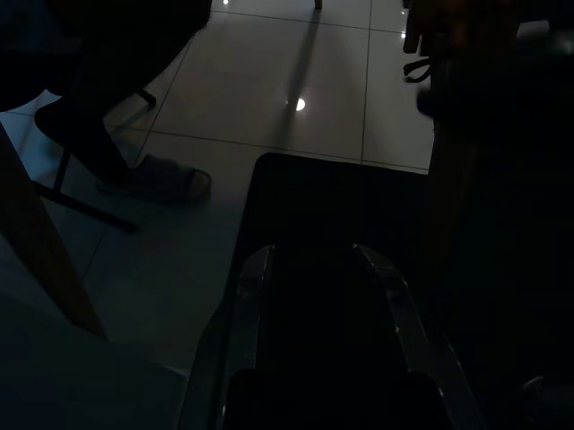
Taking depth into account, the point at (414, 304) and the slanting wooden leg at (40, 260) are 50 cm apart.
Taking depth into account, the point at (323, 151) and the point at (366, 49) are 48 cm apart.
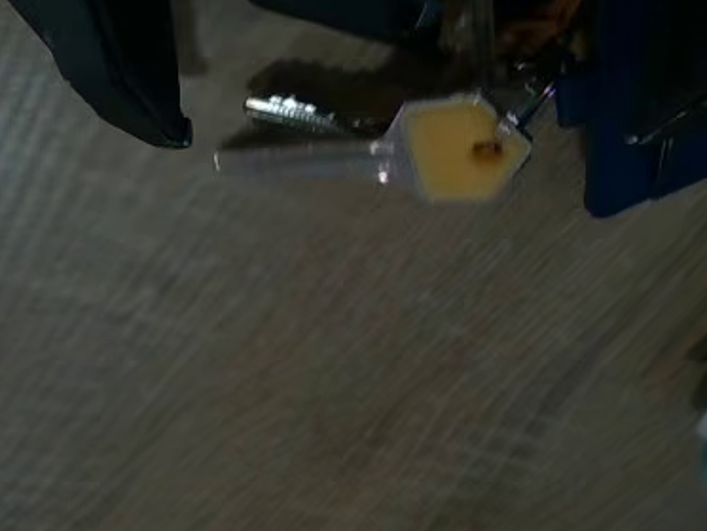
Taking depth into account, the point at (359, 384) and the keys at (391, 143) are 8 cm apart.
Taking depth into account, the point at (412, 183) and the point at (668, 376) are 13 cm apart.
